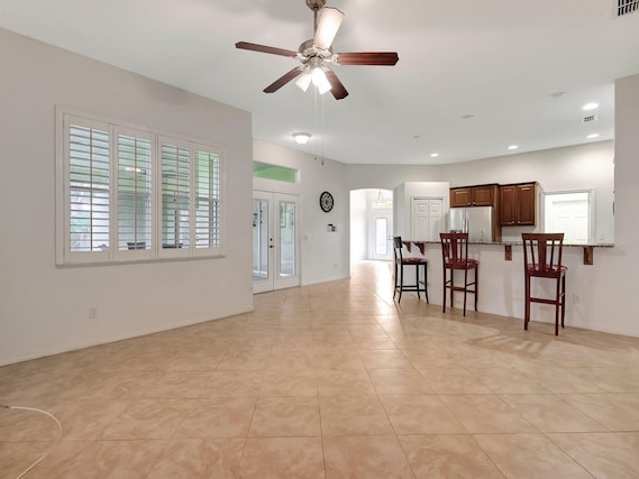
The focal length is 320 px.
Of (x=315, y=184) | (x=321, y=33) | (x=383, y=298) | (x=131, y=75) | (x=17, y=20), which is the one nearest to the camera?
(x=321, y=33)

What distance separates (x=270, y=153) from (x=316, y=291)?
2889 millimetres

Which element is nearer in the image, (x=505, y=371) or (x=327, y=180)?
(x=505, y=371)

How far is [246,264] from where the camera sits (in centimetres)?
478

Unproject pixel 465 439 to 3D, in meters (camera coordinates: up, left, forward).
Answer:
(-1.13, -0.82, 1.86)

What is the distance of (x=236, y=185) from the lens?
182 inches

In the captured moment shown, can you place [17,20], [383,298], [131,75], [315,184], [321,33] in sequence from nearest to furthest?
[321,33] → [17,20] → [131,75] → [383,298] → [315,184]

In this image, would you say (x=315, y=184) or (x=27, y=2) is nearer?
(x=27, y=2)

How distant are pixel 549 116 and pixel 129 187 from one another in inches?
231

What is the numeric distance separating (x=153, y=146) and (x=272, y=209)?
2943 millimetres

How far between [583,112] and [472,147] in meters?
2.10

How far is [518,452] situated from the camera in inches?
69.1

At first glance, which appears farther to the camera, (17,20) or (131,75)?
(131,75)

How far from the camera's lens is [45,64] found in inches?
118

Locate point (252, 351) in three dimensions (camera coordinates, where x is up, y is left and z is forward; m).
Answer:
(-1.11, 0.67, 3.20)

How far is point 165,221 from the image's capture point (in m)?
3.88

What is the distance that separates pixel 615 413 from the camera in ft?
7.00

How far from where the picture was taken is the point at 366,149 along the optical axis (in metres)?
6.95

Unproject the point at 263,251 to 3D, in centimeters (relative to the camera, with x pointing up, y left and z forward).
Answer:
(-24, 112, 638)

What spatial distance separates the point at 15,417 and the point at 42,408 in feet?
0.45

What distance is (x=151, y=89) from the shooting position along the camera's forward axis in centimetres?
372

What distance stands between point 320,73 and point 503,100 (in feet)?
10.0

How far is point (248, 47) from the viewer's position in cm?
236
